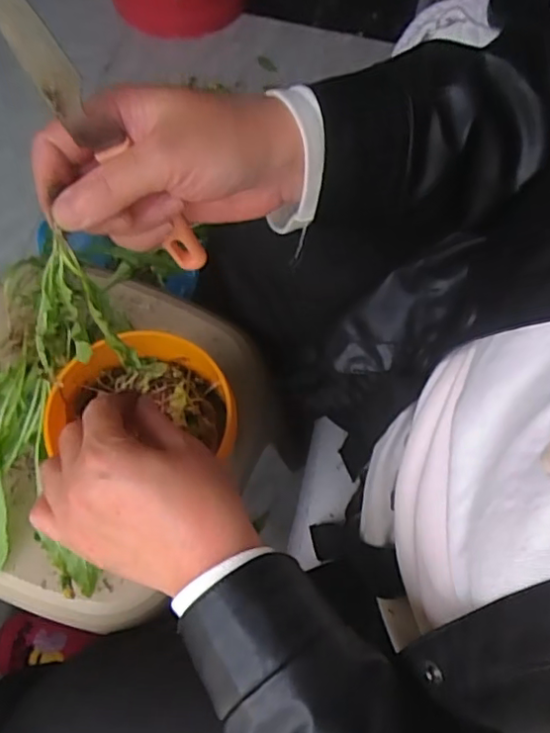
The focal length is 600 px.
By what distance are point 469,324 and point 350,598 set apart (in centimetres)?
29.1

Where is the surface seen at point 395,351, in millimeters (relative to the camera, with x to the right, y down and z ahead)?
(88, -11, 435)

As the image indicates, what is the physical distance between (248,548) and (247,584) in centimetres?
1.8

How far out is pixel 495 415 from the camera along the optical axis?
0.250m

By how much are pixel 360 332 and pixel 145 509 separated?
0.229 metres

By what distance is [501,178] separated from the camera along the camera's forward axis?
0.332m

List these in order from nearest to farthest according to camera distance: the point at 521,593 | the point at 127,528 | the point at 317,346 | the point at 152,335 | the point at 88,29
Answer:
1. the point at 521,593
2. the point at 127,528
3. the point at 152,335
4. the point at 317,346
5. the point at 88,29

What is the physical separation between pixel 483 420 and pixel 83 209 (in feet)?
0.655

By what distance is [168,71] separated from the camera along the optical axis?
1.222 m

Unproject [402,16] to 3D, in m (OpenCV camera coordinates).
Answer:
(0.268, -0.737, 1.273)

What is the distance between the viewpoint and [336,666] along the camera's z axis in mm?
260

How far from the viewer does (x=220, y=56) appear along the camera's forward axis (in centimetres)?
121.4

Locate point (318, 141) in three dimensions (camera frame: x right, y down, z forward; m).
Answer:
(0.021, -0.109, 0.293)

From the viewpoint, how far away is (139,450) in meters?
0.294

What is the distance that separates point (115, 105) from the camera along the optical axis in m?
0.279

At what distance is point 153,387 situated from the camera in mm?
432

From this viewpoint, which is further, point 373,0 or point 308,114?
point 373,0

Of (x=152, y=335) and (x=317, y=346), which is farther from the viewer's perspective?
(x=317, y=346)

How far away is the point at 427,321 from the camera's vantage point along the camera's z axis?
1.374 ft

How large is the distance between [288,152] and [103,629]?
38.9cm

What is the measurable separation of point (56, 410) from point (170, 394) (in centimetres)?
7.6

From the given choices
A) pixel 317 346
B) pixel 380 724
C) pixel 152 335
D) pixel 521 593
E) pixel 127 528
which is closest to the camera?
pixel 521 593

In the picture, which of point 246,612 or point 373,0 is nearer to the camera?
point 246,612
